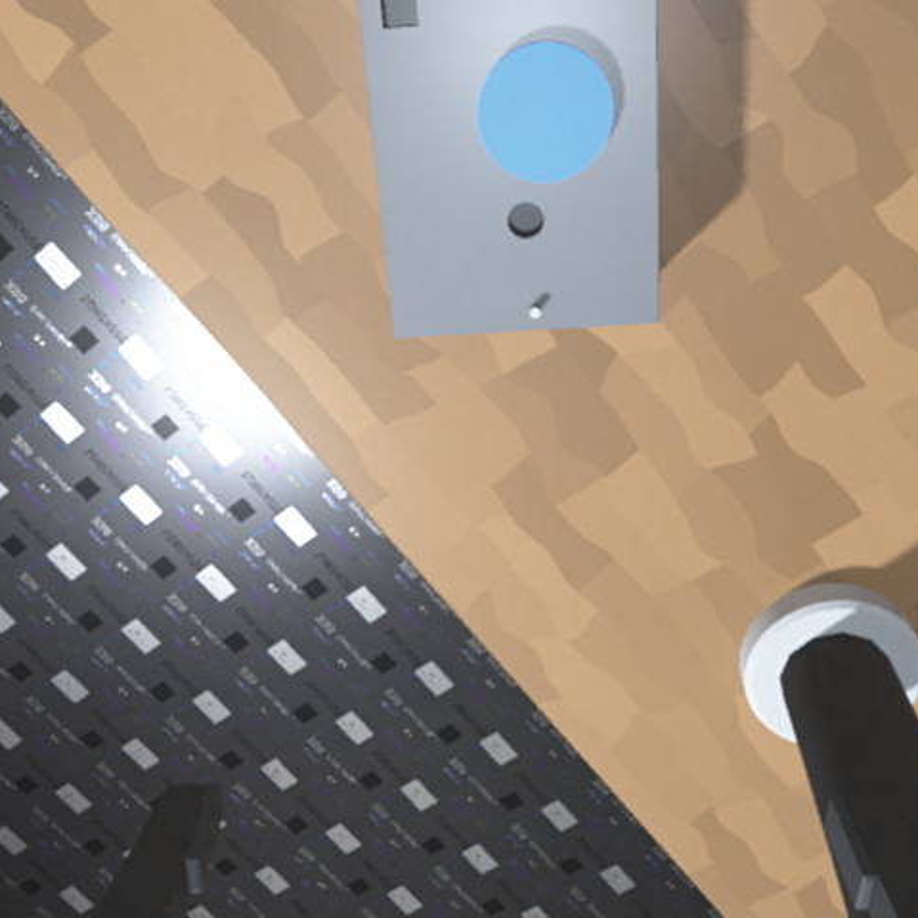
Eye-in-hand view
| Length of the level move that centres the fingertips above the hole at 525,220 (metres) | 0.01 |
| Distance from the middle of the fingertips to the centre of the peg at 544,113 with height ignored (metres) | 0.05 |
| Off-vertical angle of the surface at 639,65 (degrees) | 90 |
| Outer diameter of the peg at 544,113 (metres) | 0.05 |
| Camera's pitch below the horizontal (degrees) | 66 |
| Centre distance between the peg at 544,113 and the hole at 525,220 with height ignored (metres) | 0.04 |
